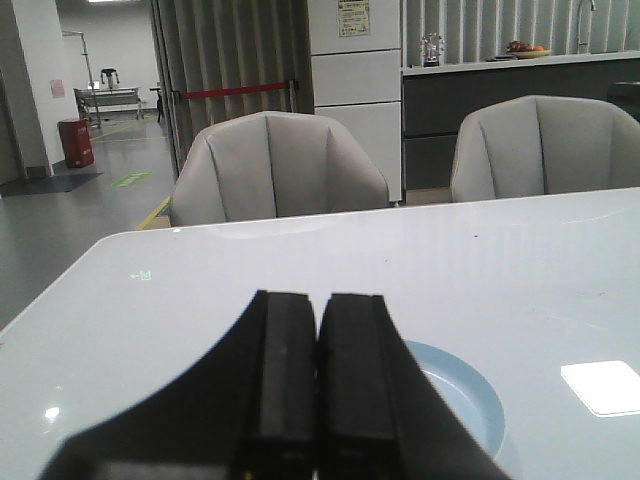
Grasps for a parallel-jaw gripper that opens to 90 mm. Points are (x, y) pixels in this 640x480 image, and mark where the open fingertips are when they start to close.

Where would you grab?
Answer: [[433, 381], [470, 359]]

